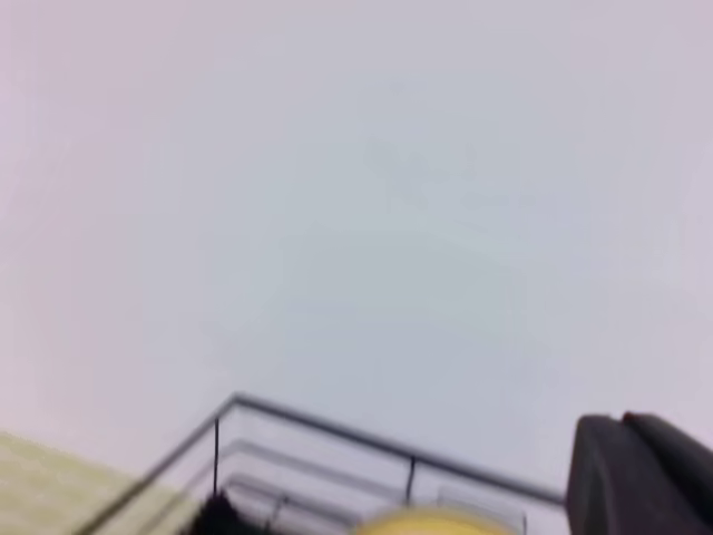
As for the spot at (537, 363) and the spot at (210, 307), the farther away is the spot at (210, 307).
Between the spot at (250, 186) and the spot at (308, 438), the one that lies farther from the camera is the spot at (308, 438).
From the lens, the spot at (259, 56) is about 508 mm away.
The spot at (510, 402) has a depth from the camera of 550 mm.
